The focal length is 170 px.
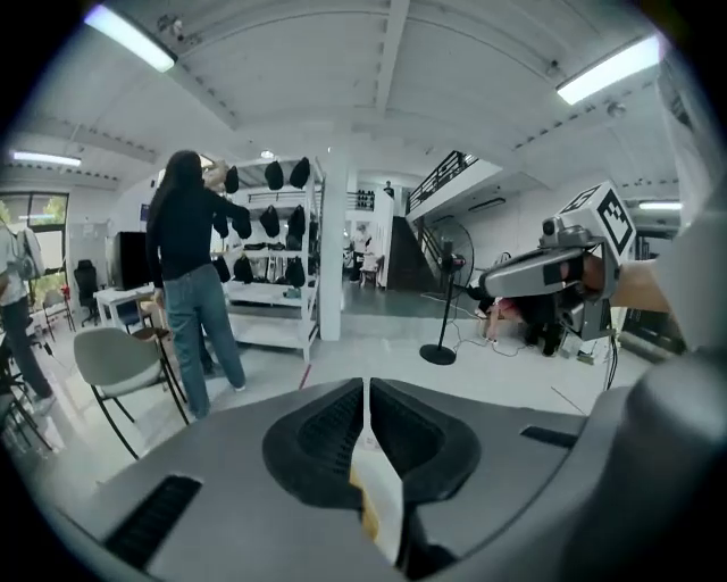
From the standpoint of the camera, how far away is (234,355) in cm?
104.6

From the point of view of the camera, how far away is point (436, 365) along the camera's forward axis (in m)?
1.688

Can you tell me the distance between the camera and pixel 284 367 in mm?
1458

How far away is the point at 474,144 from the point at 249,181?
117.15 inches

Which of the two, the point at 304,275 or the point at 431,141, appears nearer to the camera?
the point at 304,275

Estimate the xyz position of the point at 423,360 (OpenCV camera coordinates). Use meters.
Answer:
(0.617, 0.760, 1.773)

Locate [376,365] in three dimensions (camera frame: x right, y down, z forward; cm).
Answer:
(9.7, 74.6, 166.4)

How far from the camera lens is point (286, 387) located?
1.237m

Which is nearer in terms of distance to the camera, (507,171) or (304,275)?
(304,275)

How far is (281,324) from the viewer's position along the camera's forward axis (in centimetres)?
193.2

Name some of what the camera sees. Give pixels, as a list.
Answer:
- grey chair [119,358]
- white rack [274,263]

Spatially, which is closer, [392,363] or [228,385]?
[228,385]

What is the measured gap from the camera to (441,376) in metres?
1.505

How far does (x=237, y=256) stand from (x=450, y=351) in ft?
8.116

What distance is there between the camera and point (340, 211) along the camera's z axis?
1.837 metres

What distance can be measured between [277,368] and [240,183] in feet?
7.132

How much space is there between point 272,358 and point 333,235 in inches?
58.19

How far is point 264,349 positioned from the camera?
1679mm
